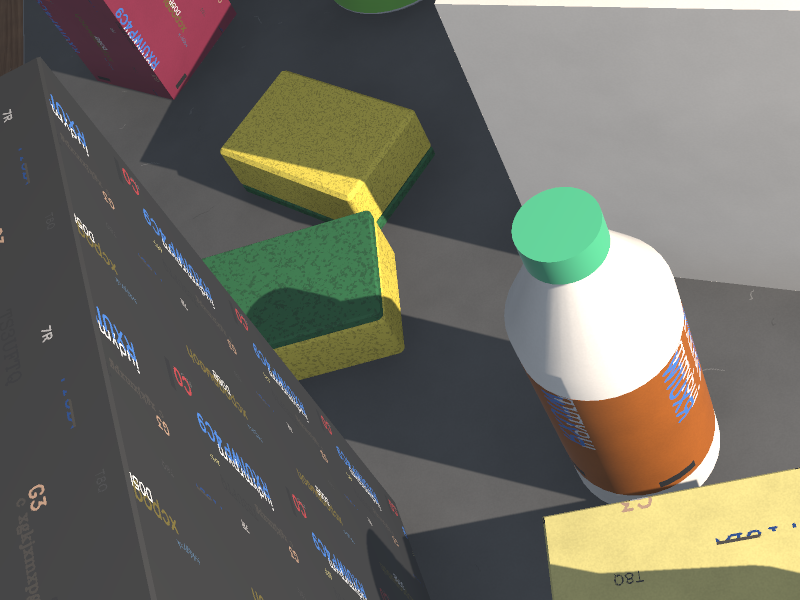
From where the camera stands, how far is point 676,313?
45.2 cm

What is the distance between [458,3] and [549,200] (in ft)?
0.305

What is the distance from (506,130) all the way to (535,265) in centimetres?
12.6

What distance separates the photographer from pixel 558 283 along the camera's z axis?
0.427 metres

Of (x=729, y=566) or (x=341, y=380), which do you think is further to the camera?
(x=341, y=380)

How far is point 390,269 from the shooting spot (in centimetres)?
62.8

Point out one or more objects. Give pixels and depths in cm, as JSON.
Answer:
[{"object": "sponge", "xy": [319, 293], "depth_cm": 60.2}]

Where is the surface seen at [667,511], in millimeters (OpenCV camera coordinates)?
(91, 72, 446)

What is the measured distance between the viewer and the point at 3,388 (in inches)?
11.27

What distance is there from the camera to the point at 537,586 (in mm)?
528

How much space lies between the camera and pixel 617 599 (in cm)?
43.5

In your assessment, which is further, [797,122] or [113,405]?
[797,122]

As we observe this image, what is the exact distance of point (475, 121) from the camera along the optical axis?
678 millimetres

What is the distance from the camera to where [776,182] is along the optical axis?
503 millimetres

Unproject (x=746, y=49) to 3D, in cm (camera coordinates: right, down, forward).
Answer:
(11.8, -8.5, 44.6)

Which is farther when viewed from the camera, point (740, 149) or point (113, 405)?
point (740, 149)

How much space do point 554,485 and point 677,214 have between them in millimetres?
124

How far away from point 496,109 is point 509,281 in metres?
0.114
